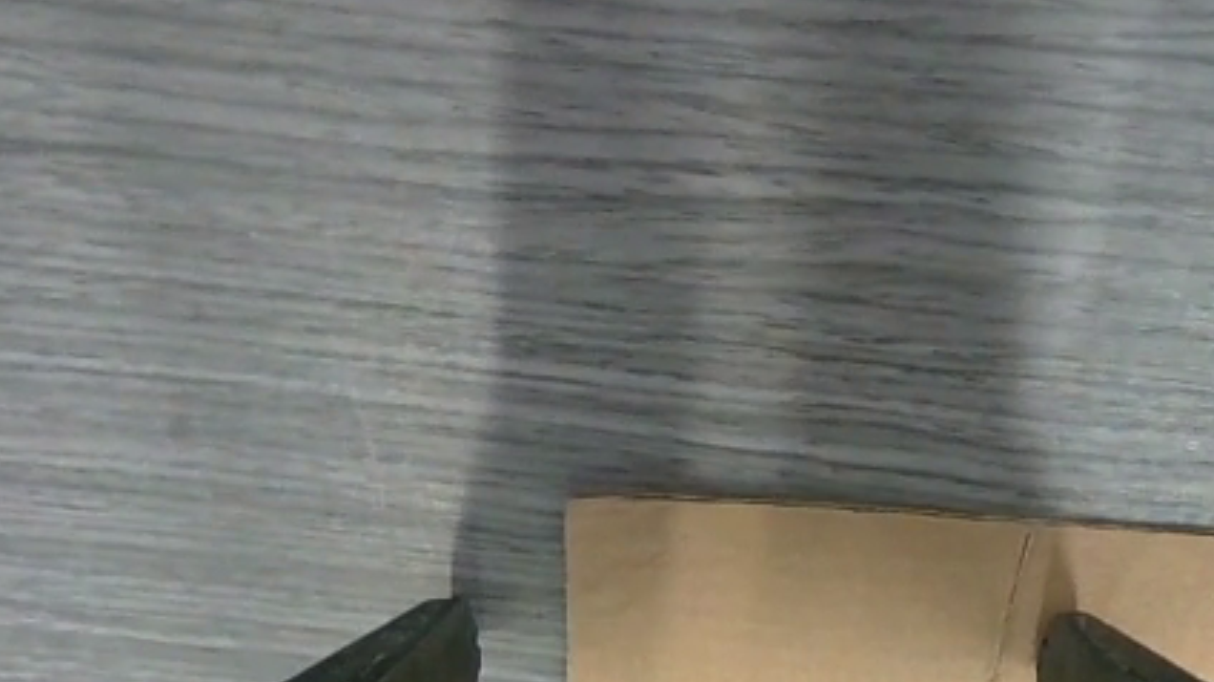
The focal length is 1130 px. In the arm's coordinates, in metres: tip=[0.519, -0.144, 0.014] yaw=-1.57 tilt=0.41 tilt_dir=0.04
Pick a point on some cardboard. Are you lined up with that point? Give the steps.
Cardboard: pixel (803, 671)
Going straight down, the gripper lands at: (746, 610)
Gap right in the image ≈ 0.008 m
Gap up in the image ≈ -0.010 m
Image right, in the arm's axes = (cos(yaw), sin(yaw)) = (cos(-1.57), sin(-1.57)) = (0.001, -1.000)
Image up, in the arm's axes = (-sin(yaw), cos(yaw)) = (1.000, 0.001)
Move = gap right · image right + gap up · image up = 0.008 · (0.001, -1.000) + (-0.010) · (1.000, 0.001) = (-0.010, -0.008) m
New position = tip + move = (0.519, -0.144) + (-0.010, -0.008) = (0.509, -0.152) m
Length of the move = √((-0.010)² + (-0.008)²) = 0.013 m
Lined up (within 0.02 m)? 0.013 < 0.02, so yes
